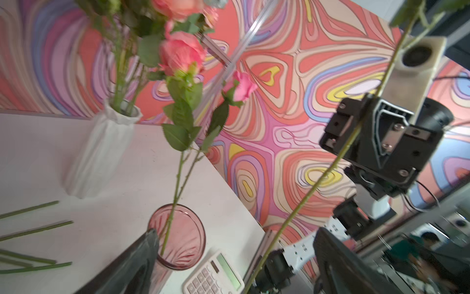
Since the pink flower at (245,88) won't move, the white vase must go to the right in the image to meet it.
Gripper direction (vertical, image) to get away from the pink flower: down.
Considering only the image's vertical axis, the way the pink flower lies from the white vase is up.
